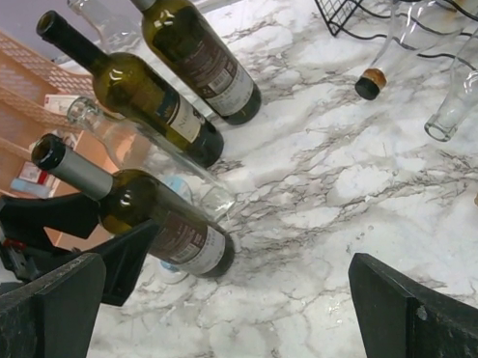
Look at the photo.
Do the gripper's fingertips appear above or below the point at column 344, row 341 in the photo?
Above
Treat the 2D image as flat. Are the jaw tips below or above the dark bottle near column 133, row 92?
Below
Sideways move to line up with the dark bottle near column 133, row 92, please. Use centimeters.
Left: 12.0 cm
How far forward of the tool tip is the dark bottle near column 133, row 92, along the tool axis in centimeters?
33.5 cm
